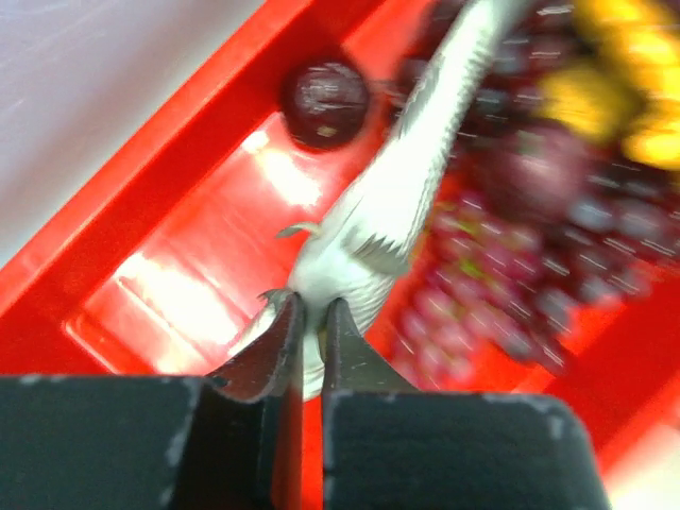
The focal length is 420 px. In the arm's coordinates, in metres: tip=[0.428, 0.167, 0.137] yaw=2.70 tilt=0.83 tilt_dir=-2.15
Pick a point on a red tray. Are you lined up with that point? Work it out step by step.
Red tray: at (142, 278)
Going straight down, the gripper lands at: (304, 274)
Error right in the picture ≈ -0.098 m
Error up in the picture ≈ -0.002 m
Picture right, in the arm's axes = (cos(yaw), sin(yaw)) = (cos(2.70), sin(2.70)) = (-0.904, 0.427)
Picture up, in the arm's axes = (-sin(yaw), cos(yaw)) = (-0.427, -0.904)
Move = error right · picture right + error up · picture up = -0.098 · (-0.904, 0.427) + (-0.002) · (-0.427, -0.904) = (0.089, -0.040) m
Target = tip + move = (0.428, 0.167) + (0.089, -0.040) = (0.517, 0.127) m
Length of the move = √(0.089² + (-0.040)²) = 0.098 m
Lined up (within 0.02 m)? 0.098 ≥ 0.02, so no
